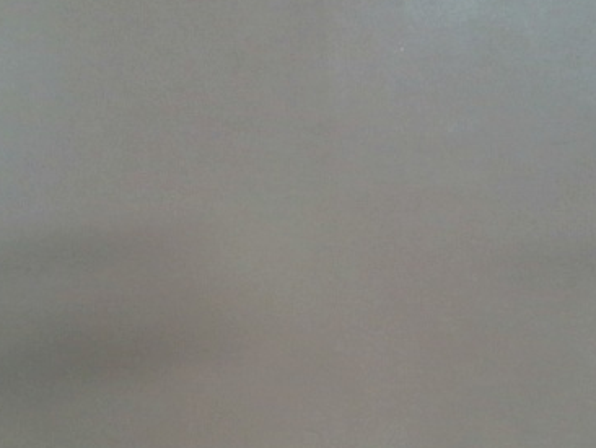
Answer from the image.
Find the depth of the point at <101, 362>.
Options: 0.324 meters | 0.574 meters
0.574 meters
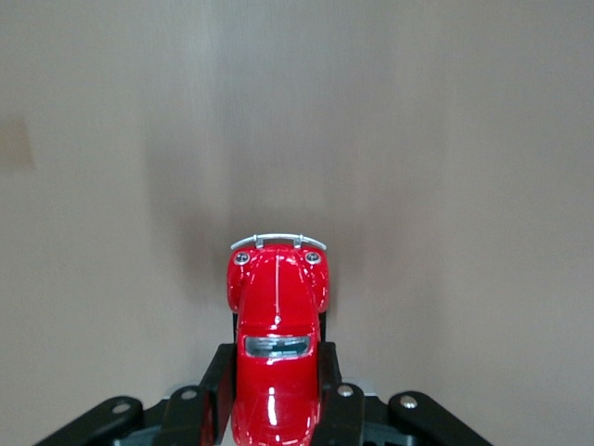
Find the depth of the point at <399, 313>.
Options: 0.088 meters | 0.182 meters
0.182 meters
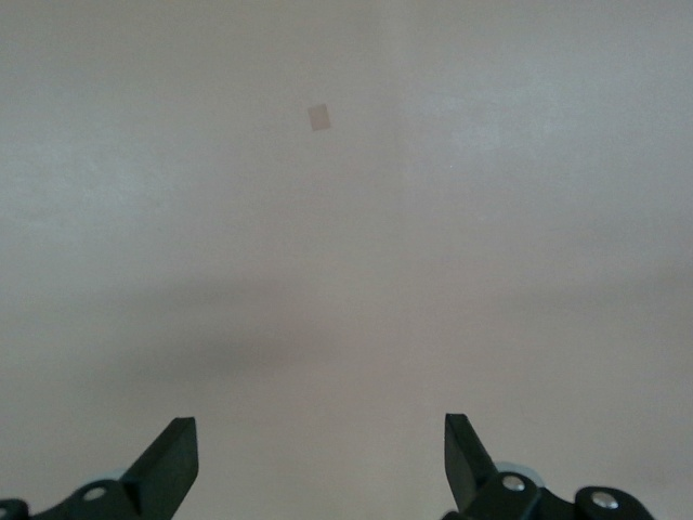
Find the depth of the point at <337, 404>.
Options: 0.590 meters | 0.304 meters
0.590 meters
